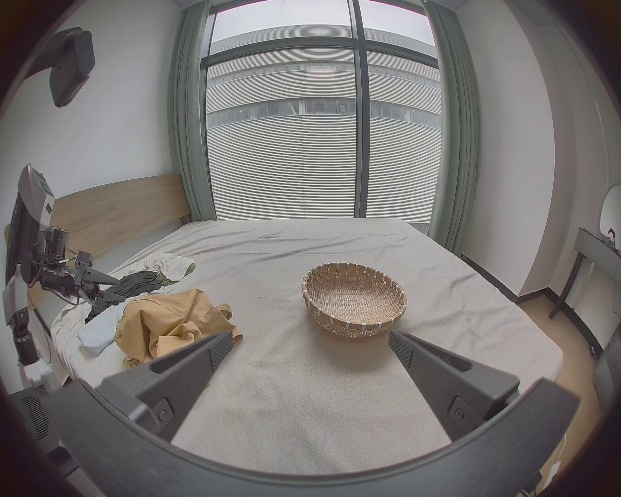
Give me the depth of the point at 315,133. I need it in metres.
1.225 m from the camera.
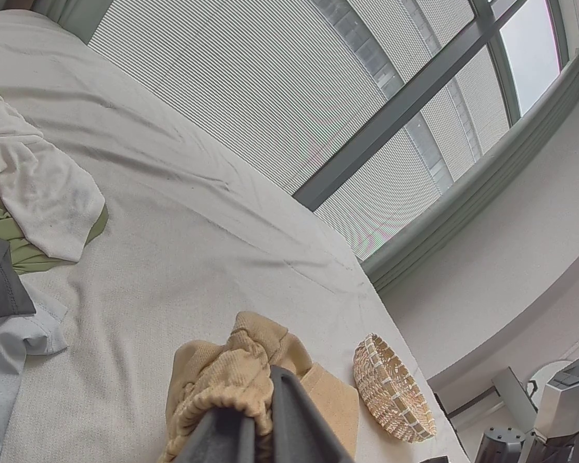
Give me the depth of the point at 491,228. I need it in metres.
1.747 m from the camera.
